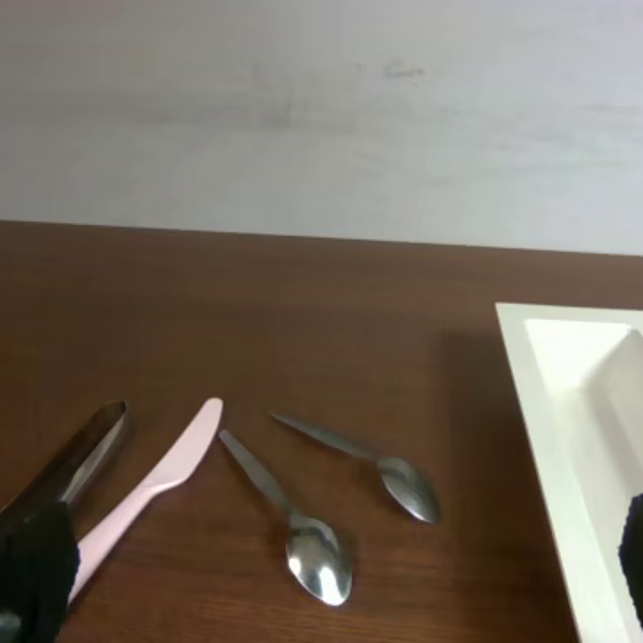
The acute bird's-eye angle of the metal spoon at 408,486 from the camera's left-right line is 45°.
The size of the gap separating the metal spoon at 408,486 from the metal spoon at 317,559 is 0.040 meters.
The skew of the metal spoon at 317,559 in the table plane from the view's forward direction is 34°.
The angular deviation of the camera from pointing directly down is 59°.
